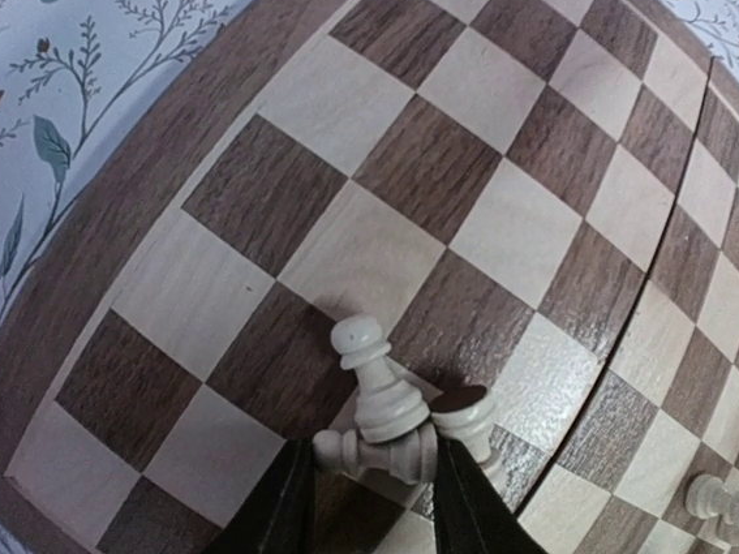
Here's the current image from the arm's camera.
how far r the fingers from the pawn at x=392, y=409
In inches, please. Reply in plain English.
The gap from the gripper tips to the pawn at x=392, y=409 is around 0.7 in.

